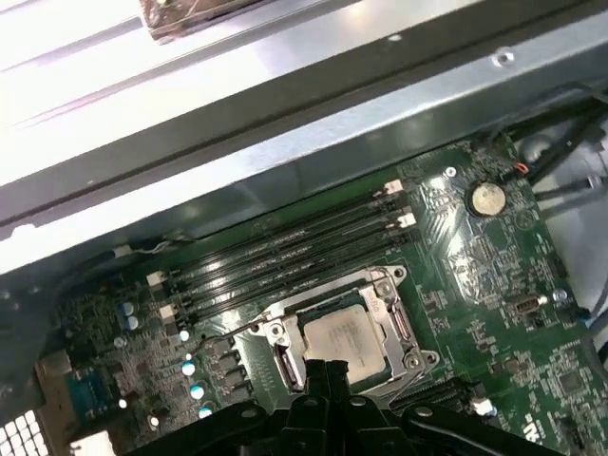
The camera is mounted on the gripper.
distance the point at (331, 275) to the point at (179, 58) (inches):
7.2
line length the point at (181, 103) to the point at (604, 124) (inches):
10.9
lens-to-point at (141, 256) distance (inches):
8.7
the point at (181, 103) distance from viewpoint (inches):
10.2
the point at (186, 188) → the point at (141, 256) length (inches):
6.1
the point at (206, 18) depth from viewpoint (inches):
10.2
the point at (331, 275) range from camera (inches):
9.1
